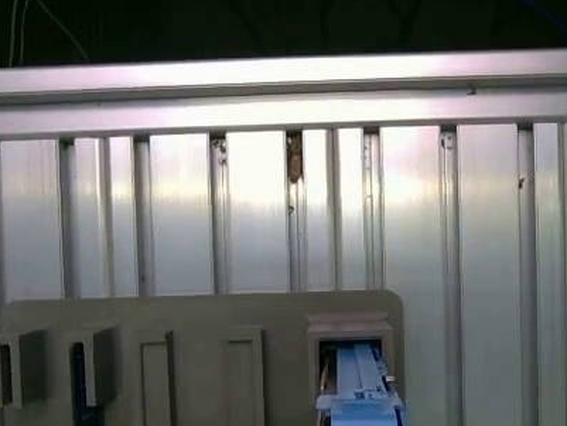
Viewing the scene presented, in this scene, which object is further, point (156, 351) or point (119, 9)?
point (119, 9)

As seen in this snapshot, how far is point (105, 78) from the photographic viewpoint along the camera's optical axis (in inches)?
12.10

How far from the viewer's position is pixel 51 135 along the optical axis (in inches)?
12.19

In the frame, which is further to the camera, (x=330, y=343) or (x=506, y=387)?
(x=506, y=387)

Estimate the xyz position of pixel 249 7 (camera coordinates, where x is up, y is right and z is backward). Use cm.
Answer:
(38.8, -6.2, -111.6)

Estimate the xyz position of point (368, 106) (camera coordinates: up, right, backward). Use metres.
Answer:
(0.055, 0.044, -0.295)

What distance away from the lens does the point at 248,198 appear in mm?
298

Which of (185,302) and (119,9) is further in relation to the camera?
(119,9)

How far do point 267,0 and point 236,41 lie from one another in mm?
98

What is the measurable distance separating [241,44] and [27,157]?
0.853 meters

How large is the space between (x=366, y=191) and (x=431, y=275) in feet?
0.181

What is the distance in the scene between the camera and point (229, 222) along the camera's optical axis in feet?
0.979

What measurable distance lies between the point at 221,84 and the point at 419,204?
0.393 feet

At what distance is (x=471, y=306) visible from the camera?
0.284 metres

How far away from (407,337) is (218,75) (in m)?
0.168

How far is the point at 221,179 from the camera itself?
303 millimetres

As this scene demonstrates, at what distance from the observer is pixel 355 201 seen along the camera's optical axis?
0.962 ft

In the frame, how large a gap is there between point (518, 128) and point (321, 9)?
0.880 meters

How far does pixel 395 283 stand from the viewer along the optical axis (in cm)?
28.8

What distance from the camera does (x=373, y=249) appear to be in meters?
0.292

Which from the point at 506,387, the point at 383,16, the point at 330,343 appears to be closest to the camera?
the point at 330,343

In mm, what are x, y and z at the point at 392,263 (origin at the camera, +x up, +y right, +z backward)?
(-27, 57, -289)

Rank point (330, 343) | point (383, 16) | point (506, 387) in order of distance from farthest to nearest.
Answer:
point (383, 16), point (506, 387), point (330, 343)
